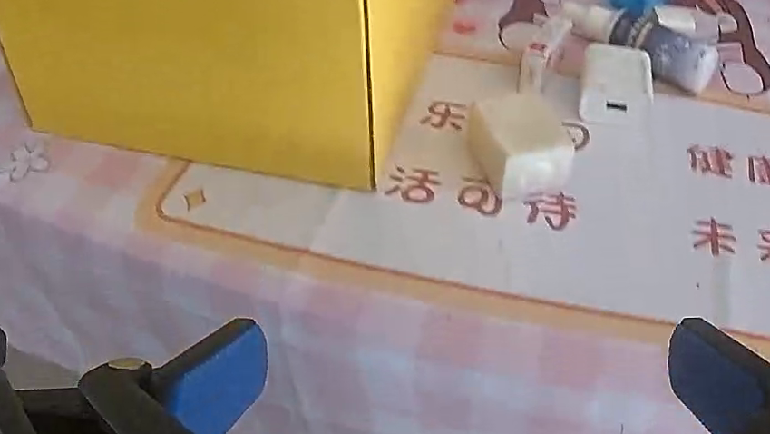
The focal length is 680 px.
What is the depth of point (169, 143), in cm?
35.8
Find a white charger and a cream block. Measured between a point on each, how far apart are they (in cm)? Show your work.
White charger: pixel (615, 86), depth ≈ 39.7 cm
Cream block: pixel (519, 143), depth ≈ 34.5 cm
Gap in the image plane ≈ 7.2 cm
Depth gap = 39.7 − 34.5 = 5.2 cm
Distance = √(gap in the image plane² + depth gap²) = √(7.2² + 5.2²) = 8.9 cm
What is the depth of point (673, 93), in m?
0.44
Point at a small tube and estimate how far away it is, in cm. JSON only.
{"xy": [668, 45], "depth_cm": 43.3}
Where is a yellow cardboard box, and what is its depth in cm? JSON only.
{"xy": [198, 70], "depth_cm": 31.8}
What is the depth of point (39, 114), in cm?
36.7
